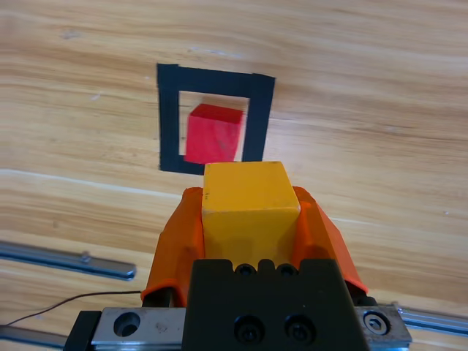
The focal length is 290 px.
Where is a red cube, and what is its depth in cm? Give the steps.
Position in the image: (213, 133)
Endpoints: (186, 131), (239, 140)
Size in the image = √((239 − 186)² + (140 − 131)²) = 54 px
Actual size ≈ 4.2 cm
Distance from the camera = focal length × actual size ÷ size in the image = 290 × 4.2 ÷ 54 = 22.6 cm
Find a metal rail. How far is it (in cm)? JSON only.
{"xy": [66, 259], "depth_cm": 36.2}
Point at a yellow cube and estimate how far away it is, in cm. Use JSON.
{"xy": [248, 205], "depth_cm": 11.6}
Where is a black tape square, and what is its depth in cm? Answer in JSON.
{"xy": [169, 118], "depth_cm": 26.7}
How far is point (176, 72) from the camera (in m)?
0.25
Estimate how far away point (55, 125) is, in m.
0.28
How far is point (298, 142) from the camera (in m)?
0.26
